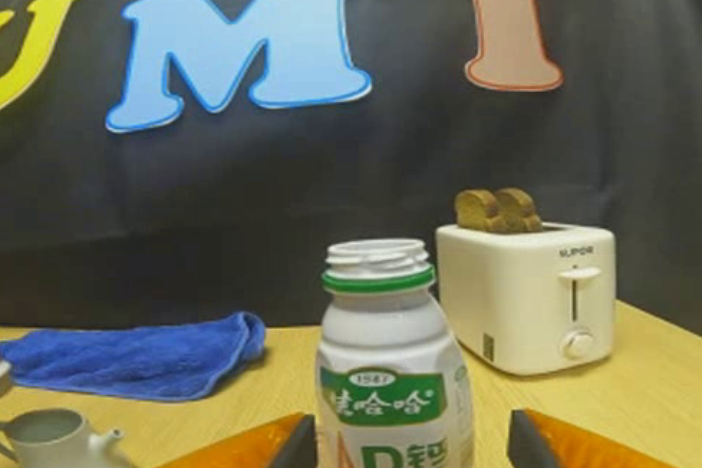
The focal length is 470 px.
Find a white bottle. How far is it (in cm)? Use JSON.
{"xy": [391, 359], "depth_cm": 16.2}
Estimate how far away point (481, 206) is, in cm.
44.5
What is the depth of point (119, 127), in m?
0.54
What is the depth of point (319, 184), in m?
0.57
